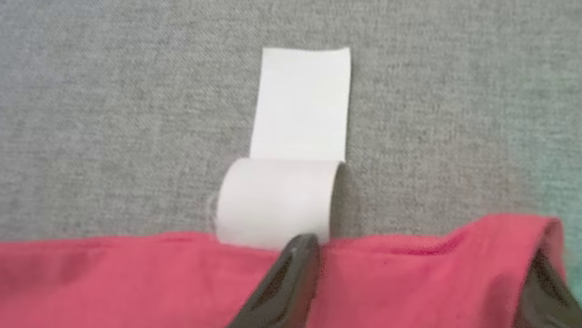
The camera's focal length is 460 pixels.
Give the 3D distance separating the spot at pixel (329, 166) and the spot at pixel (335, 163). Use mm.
My estimate is 2 mm.
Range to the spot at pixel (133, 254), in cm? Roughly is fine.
13 cm, roughly.
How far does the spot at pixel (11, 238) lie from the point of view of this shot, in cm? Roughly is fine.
14 cm, roughly.
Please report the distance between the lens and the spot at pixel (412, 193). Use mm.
The depth is 109 mm.
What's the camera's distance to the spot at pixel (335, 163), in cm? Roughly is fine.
Roughly 12 cm from the viewpoint.
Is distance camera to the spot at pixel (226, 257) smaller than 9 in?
Yes.
